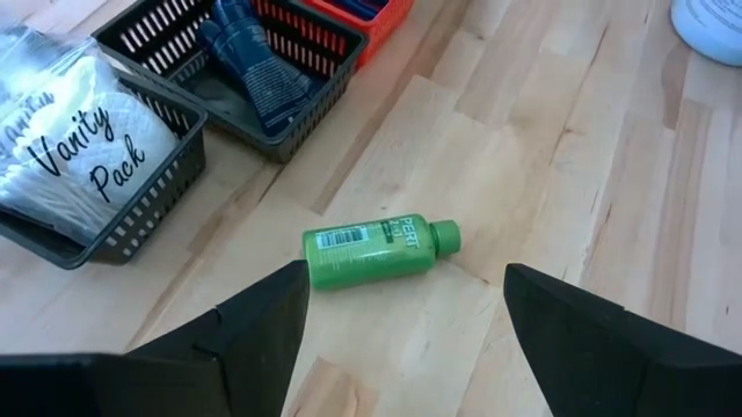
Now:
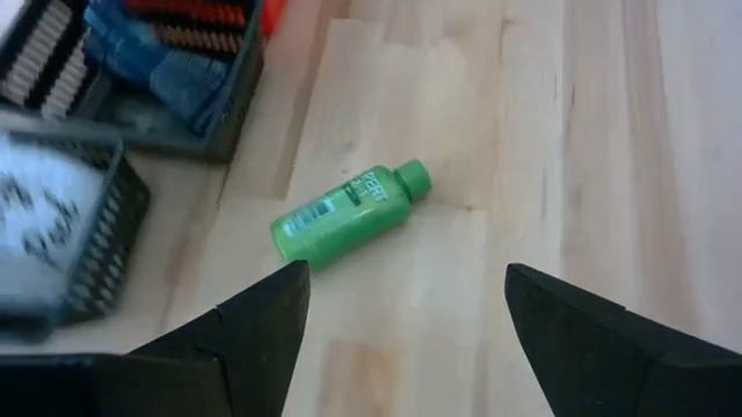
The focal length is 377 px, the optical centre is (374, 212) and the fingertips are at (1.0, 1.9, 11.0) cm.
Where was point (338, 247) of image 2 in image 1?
[359, 274]
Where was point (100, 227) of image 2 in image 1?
[158, 181]
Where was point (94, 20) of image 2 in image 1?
[220, 10]
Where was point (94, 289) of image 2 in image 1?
[128, 235]
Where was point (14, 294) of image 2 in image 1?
[64, 216]
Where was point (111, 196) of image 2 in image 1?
[177, 159]
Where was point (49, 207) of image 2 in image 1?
[123, 149]
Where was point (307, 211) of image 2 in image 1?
[342, 232]
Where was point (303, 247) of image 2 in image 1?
[328, 263]
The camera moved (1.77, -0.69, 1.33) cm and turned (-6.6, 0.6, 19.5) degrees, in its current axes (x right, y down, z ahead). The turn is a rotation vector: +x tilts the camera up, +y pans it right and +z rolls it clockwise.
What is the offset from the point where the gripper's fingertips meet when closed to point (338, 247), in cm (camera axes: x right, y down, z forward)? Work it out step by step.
Match in image 1: (359, 274)
Lens distortion: small
With the camera's turn undone = (359, 274) rotated by (6.6, -0.6, -19.5) degrees = (369, 233)
Disparity in x = 369 - 338 = 31 px
Pixels from centre = 369 - 374 = -5 px
Depth = (focal length × move right - pixels from centre × move ahead) / disparity = (377 × 1.77 - (-5) × 1.33) / 31 = (667.29 - (-6.65)) / 31 = 673.94 / 31 = 21.7 cm
Right of the camera = (x - centre x) × depth / focal length = (338 - 374) × 21.7 / 377 = -2.1 cm
Down from the camera = (y - centre y) × depth / focal length = (247 - 212) × 21.7 / 377 = 2.0 cm
Offset = (right, down, depth) - fingertips = (-2.1, 2.0, 21.7) - (1.0, 1.9, 11.0) = (-3.1, 0.1, 10.7) cm
If I closed now, would that point be between the fingertips? no
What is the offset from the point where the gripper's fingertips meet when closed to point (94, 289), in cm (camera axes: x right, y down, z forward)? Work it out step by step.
Match in image 1: (128, 235)
Lens distortion: small
With the camera's turn undone = (128, 235) rotated by (6.6, -0.6, -19.5) degrees = (140, 273)
Disparity in x = 140 - 94 = 46 px
Pixels from centre = 140 - 374 = -234 px
Depth = (focal length × move right - pixels from centre × move ahead) / disparity = (377 × 1.77 - (-234) × 1.33) / 46 = (667.29 - (-311.22)) / 46 = 978.51 / 46 = 21.3 cm
Right of the camera ≈ -16.0 cm
Down from the camera ≈ 4.4 cm
Offset = (right, down, depth) - fingertips = (-16.0, 4.4, 21.3) - (1.0, 1.9, 11.0) = (-17.0, 2.5, 10.3) cm
If I closed now, would that point be between the fingertips? no
